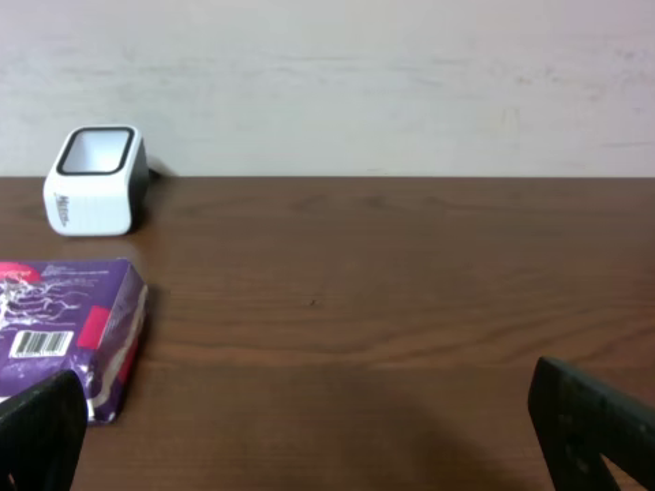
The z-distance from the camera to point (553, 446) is 86 mm.
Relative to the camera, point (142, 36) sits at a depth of 496 mm.
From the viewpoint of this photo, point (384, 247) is 457 mm away.
